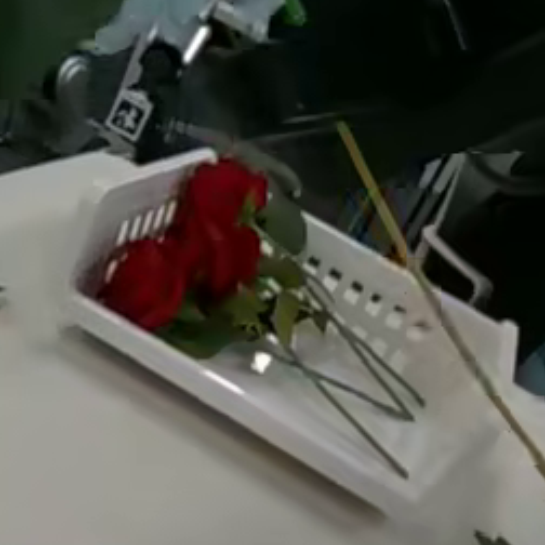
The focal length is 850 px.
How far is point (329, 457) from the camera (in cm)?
64.0
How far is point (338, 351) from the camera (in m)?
0.871
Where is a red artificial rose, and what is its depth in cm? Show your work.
Pixel: (148, 282)
Edges: (118, 263), (183, 299)
Span in pixels = √((183 − 118)² + (299 − 263)²) = 74 px
Actual span ≈ 6.2 cm
Depth = focal length × actual span ÷ span in pixels = 850 × 6.2 ÷ 74 = 71.2 cm
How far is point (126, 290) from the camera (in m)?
0.710
